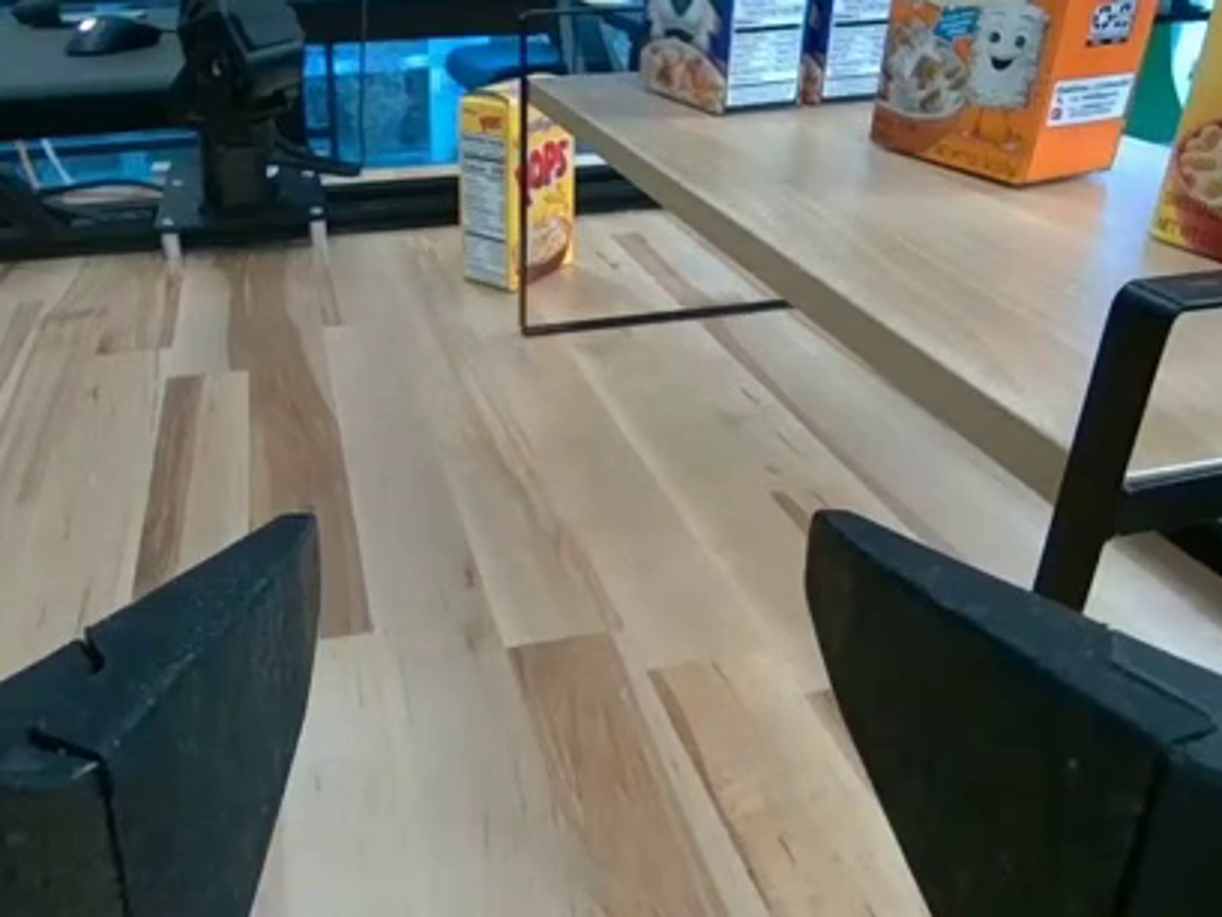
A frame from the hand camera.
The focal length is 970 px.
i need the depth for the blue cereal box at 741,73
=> Approx. 16.3 inches
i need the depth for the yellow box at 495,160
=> Approx. 23.7 inches
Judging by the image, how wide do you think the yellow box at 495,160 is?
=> Approx. 3.0 inches
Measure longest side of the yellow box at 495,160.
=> Approx. 5.0 inches
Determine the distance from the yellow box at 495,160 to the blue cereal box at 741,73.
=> Approx. 8.5 inches
